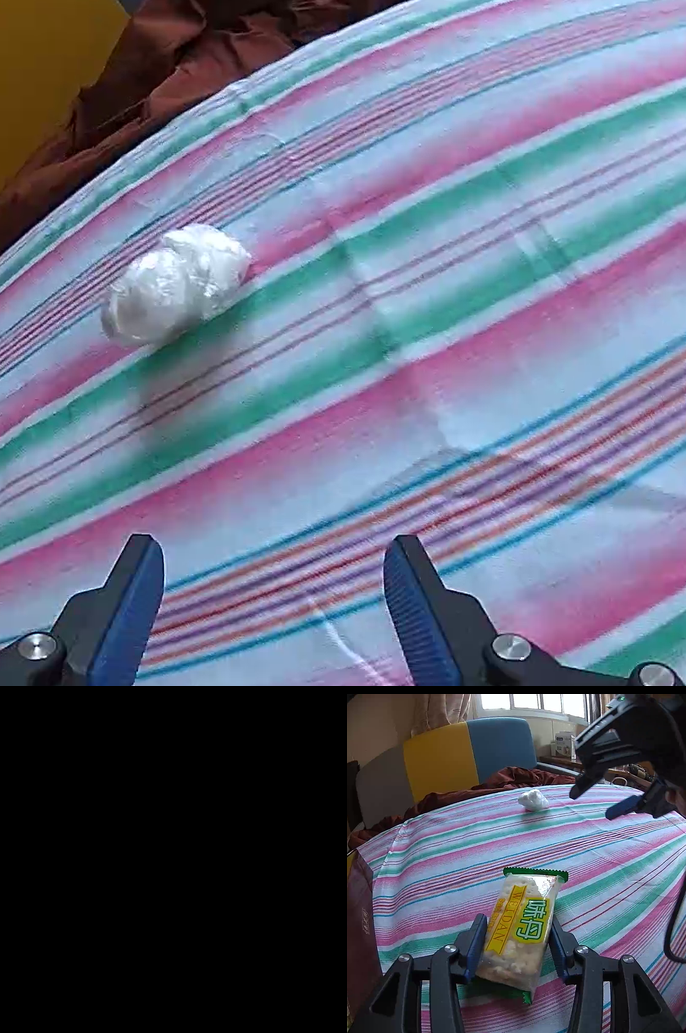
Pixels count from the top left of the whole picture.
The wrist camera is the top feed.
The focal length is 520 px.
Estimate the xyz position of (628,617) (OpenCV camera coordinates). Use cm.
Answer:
(9.0, 7.8, 12.5)

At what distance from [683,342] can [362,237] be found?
0.133m

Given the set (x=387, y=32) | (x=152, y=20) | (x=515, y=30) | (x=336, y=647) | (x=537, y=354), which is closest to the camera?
(x=336, y=647)

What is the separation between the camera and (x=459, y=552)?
0.497 ft

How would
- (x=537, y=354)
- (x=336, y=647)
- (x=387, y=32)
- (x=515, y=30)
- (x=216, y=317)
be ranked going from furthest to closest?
(x=387, y=32) > (x=515, y=30) > (x=216, y=317) > (x=537, y=354) > (x=336, y=647)

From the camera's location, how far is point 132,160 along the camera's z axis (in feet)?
0.987

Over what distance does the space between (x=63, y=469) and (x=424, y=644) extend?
194 millimetres

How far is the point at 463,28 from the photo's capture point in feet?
0.857

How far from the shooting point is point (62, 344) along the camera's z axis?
247 millimetres

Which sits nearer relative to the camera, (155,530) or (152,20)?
(155,530)

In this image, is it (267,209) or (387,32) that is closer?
(267,209)

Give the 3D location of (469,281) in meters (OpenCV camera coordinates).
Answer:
(0.048, -0.024, 0.193)

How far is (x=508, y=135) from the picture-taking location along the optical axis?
21.7 centimetres

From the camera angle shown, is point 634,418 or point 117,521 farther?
point 117,521

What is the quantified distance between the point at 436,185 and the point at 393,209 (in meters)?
0.022

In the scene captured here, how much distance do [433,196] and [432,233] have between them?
1.9cm

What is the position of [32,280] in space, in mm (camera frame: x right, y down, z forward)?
(-191, -45, 283)

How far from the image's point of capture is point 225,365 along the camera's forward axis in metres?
0.209

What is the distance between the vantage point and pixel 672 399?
0.493 ft

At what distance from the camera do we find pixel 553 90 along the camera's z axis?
0.222m

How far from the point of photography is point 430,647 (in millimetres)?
80

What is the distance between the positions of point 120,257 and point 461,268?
177 mm

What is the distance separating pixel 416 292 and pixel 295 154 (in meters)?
0.106
